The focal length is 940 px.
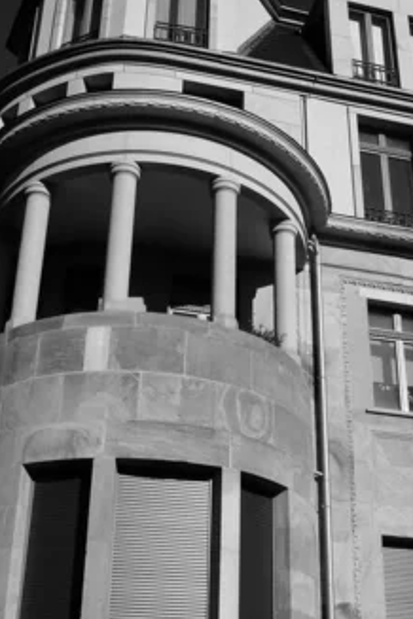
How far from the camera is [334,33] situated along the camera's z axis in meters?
21.3

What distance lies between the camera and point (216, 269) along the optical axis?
15.4 metres

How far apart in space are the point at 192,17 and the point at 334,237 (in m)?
6.04

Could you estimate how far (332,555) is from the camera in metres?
14.8

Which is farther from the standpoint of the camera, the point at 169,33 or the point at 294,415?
the point at 169,33

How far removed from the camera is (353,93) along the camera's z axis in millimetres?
20168

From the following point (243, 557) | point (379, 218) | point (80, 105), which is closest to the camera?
point (243, 557)

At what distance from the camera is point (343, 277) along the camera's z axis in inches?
708

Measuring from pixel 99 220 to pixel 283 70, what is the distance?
209 inches

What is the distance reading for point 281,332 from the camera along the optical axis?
1620 centimetres

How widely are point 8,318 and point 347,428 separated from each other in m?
6.27

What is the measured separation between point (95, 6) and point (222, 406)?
10554 mm

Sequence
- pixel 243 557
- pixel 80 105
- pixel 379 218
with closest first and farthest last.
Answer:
1. pixel 243 557
2. pixel 80 105
3. pixel 379 218

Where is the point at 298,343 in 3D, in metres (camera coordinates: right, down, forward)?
(1.65, 0.61, 16.83)

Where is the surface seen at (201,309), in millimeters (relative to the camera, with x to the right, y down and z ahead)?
(-88, 4, 18168)

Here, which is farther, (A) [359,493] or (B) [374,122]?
(B) [374,122]

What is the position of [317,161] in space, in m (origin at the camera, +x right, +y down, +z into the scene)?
(2.25, -2.98, 19.22)

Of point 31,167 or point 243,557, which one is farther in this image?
point 31,167

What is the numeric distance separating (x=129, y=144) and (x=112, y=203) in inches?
46.9

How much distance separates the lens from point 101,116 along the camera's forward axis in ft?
53.3

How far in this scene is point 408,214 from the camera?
19437mm

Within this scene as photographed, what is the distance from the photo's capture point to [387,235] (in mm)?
18336

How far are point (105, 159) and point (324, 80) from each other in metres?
6.25
